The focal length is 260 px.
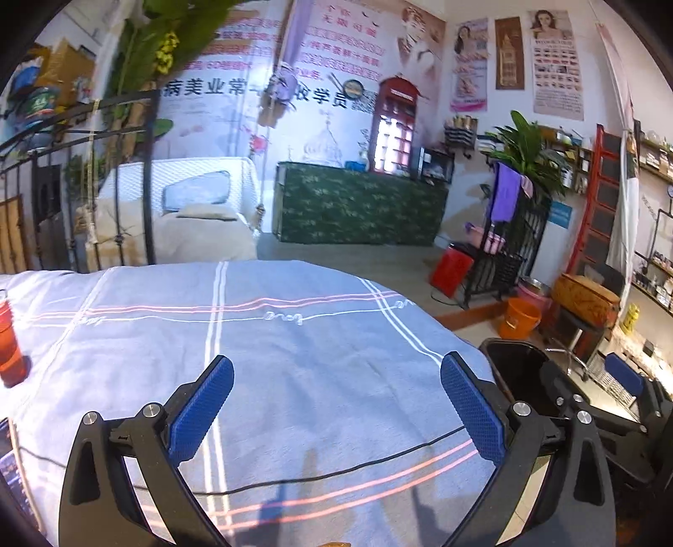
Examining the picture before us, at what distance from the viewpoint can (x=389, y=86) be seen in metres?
2.208

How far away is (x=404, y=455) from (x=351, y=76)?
3067mm

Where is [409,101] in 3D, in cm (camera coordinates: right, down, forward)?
(81.4, -210.5, 237.2)

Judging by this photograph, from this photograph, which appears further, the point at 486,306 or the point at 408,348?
the point at 486,306

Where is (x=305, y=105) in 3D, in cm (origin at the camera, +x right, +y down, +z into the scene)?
(-32.9, -178.4, 213.3)

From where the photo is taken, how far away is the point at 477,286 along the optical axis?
1.605 m

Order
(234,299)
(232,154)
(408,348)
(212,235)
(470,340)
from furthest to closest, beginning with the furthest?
(232,154)
(470,340)
(212,235)
(234,299)
(408,348)

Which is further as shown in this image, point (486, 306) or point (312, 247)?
point (312, 247)

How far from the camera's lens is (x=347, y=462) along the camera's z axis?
0.196m

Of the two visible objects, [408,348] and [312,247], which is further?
[312,247]

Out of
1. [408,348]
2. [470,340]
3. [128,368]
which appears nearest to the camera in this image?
[128,368]

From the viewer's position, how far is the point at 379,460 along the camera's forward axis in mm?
199

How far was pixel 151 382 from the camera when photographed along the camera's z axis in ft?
0.781

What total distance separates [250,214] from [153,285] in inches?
45.09

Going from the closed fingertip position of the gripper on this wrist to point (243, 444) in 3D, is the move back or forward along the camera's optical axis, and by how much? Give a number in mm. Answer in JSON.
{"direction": "forward", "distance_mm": 69}

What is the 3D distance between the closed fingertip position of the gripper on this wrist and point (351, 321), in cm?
30.4

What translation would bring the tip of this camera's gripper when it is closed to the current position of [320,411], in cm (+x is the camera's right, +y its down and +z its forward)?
(-1.9, 10.2, 12.4)

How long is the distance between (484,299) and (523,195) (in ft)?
2.729

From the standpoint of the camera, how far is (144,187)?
0.613 m

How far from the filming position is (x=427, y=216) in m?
2.752

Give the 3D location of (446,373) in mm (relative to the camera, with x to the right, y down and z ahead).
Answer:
(47, 39, 101)

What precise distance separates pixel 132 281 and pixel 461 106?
3.432 m

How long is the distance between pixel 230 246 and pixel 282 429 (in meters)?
1.202

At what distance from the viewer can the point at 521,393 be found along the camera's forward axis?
471 mm

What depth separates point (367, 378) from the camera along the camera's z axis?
313mm

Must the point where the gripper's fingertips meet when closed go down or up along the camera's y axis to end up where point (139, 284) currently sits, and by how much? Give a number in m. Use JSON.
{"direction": "up", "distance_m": 0.034}

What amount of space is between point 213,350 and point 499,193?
5.173 feet
